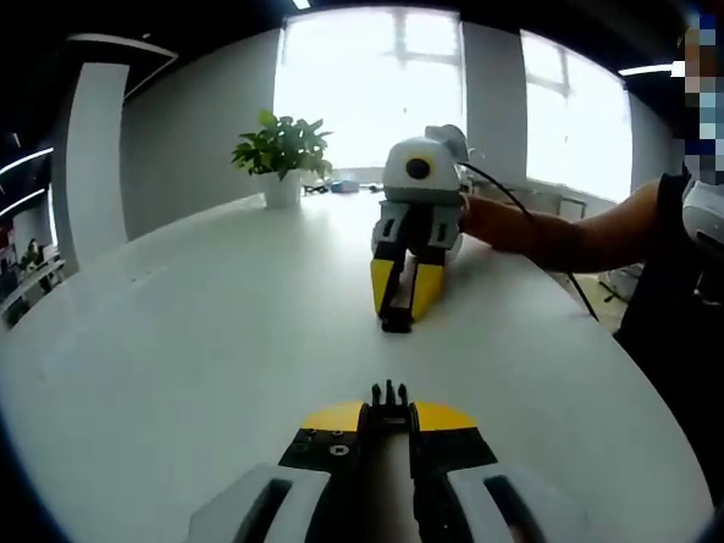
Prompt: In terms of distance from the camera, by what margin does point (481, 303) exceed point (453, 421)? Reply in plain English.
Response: Something like 0.14 m.

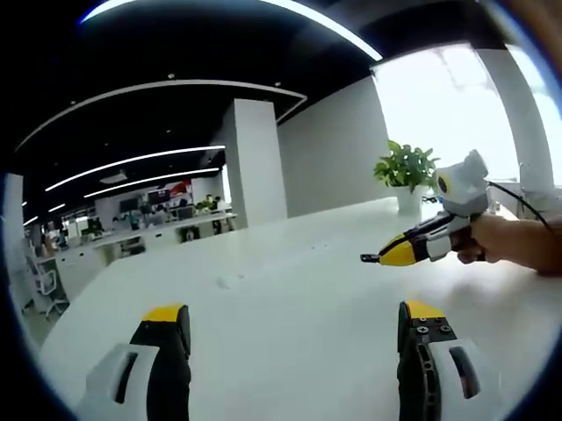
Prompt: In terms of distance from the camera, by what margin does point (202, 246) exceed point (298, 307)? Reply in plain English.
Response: Something like 0.44 m.

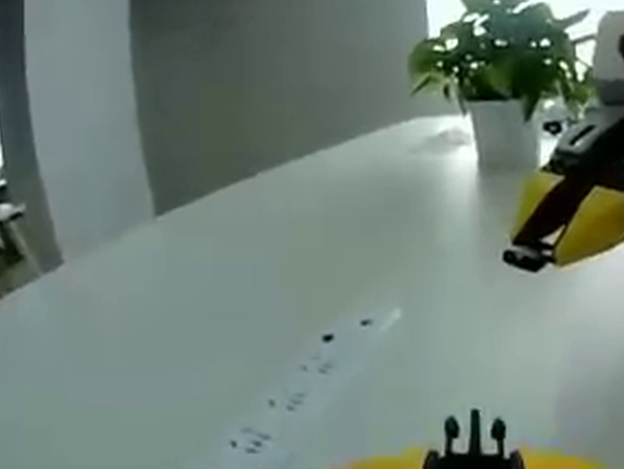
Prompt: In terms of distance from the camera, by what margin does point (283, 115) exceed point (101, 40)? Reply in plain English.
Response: Something like 0.55 m.

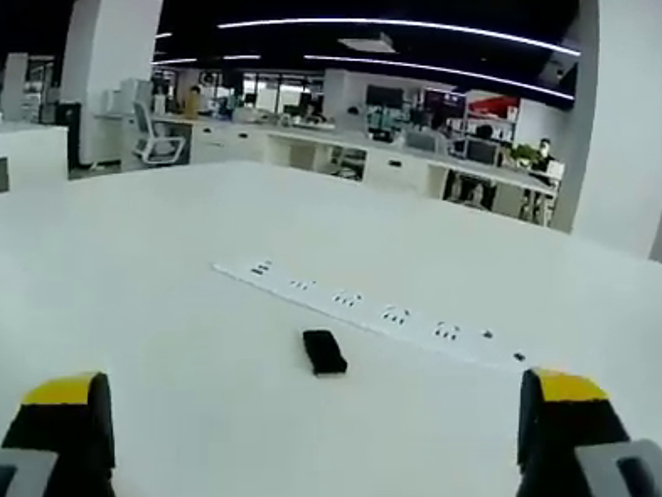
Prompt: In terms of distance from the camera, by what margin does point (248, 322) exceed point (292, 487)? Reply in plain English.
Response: Something like 0.12 m.

